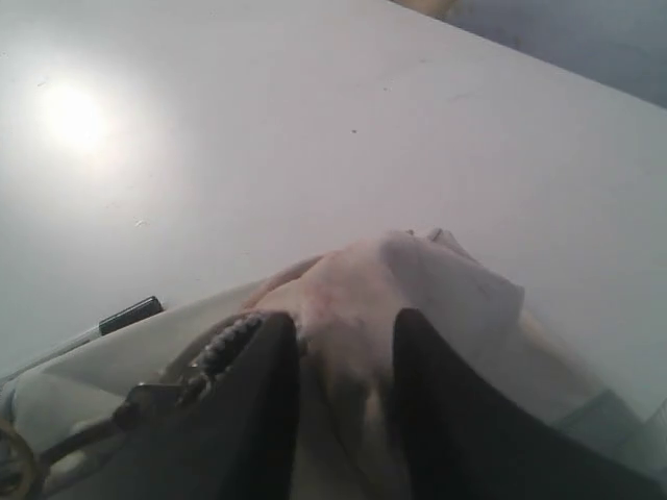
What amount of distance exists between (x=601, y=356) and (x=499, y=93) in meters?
0.219

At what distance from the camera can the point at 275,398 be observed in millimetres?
90

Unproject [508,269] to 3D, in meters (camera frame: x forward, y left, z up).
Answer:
(0.299, -0.102, -0.025)

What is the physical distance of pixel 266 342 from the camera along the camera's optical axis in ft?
0.334

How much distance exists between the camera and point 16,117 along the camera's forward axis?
0.520m

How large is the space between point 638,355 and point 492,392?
215mm

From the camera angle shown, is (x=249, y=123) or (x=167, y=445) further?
(x=249, y=123)

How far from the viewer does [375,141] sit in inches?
15.41

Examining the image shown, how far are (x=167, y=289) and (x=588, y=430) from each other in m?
0.252

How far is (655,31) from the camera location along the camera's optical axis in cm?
38.7

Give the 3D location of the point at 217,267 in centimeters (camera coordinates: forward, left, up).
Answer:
(34.2, 7.7, -2.7)

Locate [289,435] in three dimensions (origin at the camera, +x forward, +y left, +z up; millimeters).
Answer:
(105, 9, -43)

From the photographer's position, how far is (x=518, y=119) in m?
0.376

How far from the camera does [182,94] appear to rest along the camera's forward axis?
0.487 m

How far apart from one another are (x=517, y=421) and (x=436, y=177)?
292mm

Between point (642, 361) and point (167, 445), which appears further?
point (642, 361)

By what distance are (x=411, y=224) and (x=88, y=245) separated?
0.236 meters

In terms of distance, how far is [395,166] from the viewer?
0.370 m

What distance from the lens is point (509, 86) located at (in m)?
0.401

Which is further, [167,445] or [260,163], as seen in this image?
[260,163]

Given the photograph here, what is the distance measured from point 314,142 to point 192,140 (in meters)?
0.110

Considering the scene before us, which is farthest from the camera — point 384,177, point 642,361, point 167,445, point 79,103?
point 79,103

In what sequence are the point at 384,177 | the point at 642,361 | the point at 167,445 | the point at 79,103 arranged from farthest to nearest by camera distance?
the point at 79,103
the point at 384,177
the point at 642,361
the point at 167,445
